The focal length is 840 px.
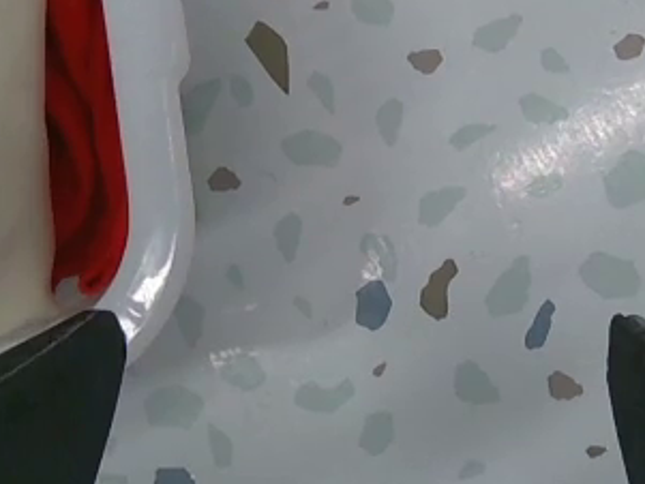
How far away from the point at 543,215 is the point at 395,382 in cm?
7.1

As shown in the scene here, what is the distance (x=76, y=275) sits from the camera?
0.704 feet

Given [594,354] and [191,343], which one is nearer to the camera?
[594,354]

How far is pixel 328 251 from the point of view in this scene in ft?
0.910

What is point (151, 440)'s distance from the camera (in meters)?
0.289

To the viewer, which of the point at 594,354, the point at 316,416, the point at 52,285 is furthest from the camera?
the point at 316,416

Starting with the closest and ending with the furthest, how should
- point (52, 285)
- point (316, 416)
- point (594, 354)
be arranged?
point (52, 285)
point (594, 354)
point (316, 416)

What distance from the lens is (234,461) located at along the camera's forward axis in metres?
0.282

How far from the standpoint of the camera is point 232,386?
283 mm

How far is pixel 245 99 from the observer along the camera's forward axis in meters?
0.286

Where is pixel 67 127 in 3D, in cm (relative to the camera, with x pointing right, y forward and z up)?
(-6.4, 21.9, 2.9)

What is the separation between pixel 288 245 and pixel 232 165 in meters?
0.033

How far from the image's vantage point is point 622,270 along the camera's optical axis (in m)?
0.255

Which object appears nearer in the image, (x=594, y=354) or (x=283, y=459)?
(x=594, y=354)

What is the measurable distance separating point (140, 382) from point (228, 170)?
7.7 cm

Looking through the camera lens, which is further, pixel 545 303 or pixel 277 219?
pixel 277 219

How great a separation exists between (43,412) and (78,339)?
15mm

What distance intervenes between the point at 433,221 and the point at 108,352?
0.145 m

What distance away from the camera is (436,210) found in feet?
0.884

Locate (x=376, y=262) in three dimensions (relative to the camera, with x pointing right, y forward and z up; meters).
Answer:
(0.018, 0.273, -0.006)

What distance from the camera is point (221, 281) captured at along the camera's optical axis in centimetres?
28.5

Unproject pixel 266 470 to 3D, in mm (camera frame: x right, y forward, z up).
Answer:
(-17, 280, -74)

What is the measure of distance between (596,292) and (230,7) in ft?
0.510
